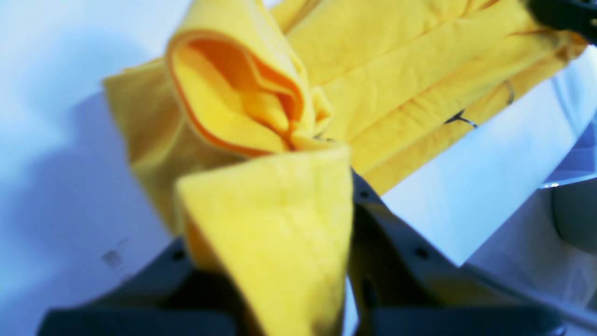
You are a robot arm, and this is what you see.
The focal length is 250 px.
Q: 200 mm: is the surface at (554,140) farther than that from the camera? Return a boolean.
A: true
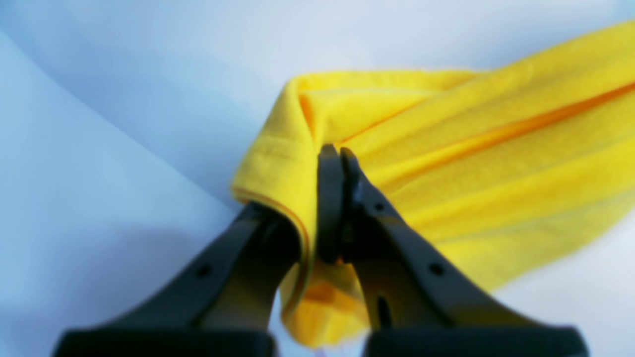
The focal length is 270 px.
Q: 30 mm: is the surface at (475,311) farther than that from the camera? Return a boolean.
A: true
